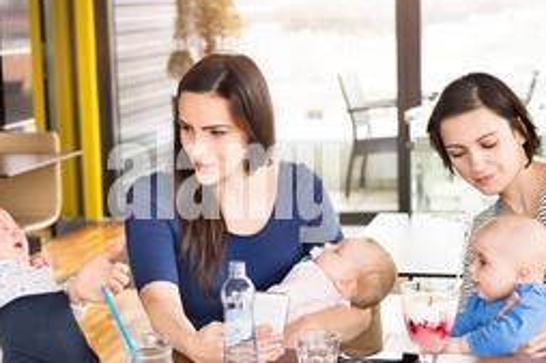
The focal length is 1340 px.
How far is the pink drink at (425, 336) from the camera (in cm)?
207.0
